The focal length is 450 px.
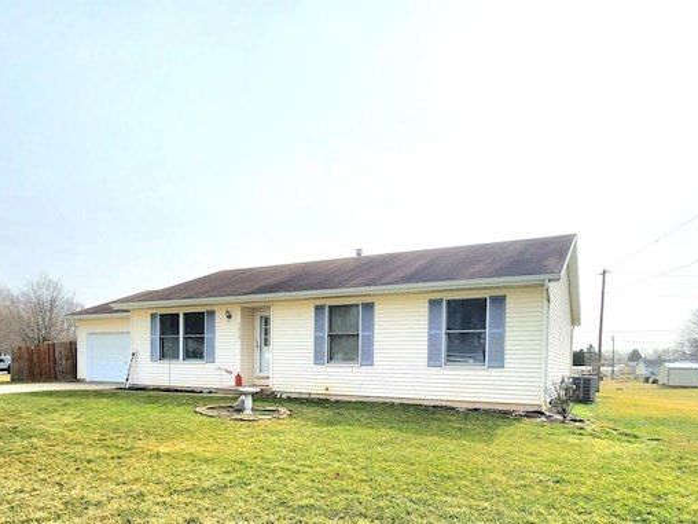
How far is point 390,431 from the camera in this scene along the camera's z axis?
6.88 metres

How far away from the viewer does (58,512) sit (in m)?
3.64

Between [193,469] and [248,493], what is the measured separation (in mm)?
973

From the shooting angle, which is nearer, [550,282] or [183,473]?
[183,473]

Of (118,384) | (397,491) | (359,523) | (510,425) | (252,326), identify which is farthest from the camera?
(118,384)

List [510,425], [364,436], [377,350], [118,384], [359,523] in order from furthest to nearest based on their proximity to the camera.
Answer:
1. [118,384]
2. [377,350]
3. [510,425]
4. [364,436]
5. [359,523]

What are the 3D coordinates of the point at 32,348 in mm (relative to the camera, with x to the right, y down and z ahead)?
(-12650, 3477, 17822)

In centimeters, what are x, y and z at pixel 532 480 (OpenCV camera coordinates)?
(185, 222, 462)

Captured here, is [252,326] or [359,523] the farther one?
[252,326]

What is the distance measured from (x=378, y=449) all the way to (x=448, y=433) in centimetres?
154

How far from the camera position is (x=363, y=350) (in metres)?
10.6

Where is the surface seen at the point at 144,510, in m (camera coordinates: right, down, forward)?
(-1.67, 2.04, 3.67)

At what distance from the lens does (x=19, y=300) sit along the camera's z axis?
4212cm

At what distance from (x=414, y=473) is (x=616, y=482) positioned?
2.06 meters

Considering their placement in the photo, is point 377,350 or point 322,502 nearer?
point 322,502

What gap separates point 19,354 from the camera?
17780mm

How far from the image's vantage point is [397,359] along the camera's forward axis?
10.2 metres

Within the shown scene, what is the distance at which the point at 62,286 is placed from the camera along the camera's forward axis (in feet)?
132

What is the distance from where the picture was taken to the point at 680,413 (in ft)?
37.9

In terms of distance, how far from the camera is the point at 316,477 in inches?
178

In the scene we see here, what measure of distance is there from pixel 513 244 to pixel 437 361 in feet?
13.8

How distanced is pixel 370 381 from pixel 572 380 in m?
6.21

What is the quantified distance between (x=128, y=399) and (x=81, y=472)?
21.4 ft
